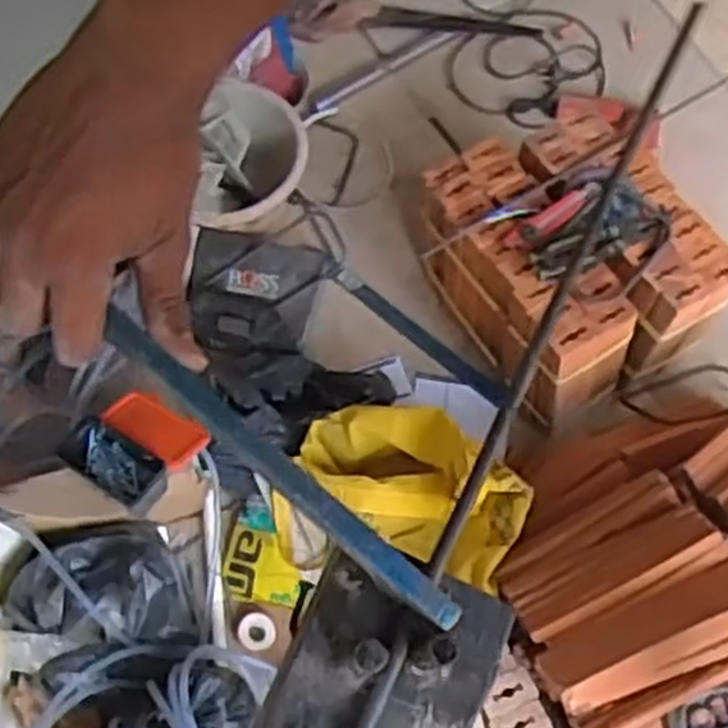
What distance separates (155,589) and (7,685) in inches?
8.20

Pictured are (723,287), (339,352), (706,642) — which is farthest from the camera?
(339,352)

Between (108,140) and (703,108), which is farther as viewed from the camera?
(703,108)

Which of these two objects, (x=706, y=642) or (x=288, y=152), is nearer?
(x=706, y=642)

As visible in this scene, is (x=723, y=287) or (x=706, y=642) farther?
(x=723, y=287)

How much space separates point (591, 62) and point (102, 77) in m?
1.506

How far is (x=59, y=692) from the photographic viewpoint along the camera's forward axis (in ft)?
3.642

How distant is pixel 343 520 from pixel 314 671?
64mm

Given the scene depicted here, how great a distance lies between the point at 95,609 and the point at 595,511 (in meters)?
0.634

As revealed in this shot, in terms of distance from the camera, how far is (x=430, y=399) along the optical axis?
148.1 cm

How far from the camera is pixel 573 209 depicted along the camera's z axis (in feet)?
4.398

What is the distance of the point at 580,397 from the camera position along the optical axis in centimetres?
137.3

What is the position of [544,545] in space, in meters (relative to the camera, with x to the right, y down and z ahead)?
(0.217, 0.223, 1.181)

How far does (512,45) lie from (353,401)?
2.521 feet

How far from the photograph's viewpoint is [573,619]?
109.4 centimetres

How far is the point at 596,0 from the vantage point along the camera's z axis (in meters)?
1.896

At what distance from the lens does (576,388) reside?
1.353m

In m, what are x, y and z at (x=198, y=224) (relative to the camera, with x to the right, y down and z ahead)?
(-0.251, -0.209, 1.455)

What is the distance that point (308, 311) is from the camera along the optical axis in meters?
1.471

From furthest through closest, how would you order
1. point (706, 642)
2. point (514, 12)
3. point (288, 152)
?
1. point (514, 12)
2. point (288, 152)
3. point (706, 642)

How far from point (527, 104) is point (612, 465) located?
73.2 centimetres

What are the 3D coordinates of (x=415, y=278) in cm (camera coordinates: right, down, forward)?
(8.0, -13.6, 159.0)

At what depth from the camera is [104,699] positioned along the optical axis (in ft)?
3.709
